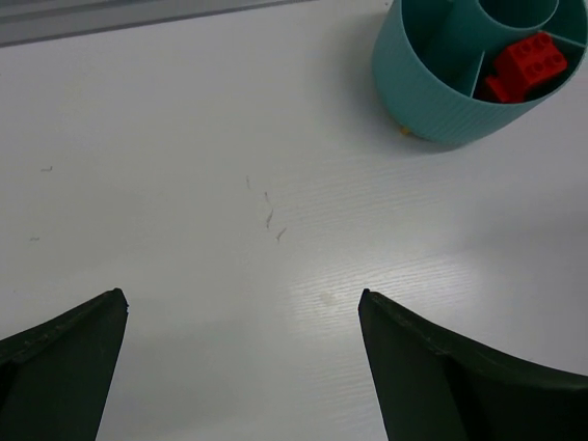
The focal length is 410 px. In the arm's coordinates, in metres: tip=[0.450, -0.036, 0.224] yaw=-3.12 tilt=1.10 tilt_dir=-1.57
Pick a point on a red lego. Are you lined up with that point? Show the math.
Red lego: pixel (529, 62)
Spot straight below the gripper: (244, 325)
Offset right in the image ≈ 0.203 m
Offset up in the image ≈ 0.176 m
Image right, in the arm's axes = (cos(yaw), sin(yaw)) = (cos(-3.12), sin(-3.12)) = (-1.000, -0.022)
Image up, in the arm's axes = (-sin(yaw), cos(yaw)) = (0.022, -1.000)
Move = offset right × image right + offset up × image up = 0.203 × (-1.000, -0.022) + 0.176 × (0.022, -1.000) = (-0.199, -0.180) m
Target = tip + move = (0.450, -0.036) + (-0.199, -0.180) = (0.251, -0.216) m
Distance to move = √((-0.199)² + (-0.180)²) = 0.268 m
Lined up (within 0.02 m)? 0.268 ≥ 0.02, so no
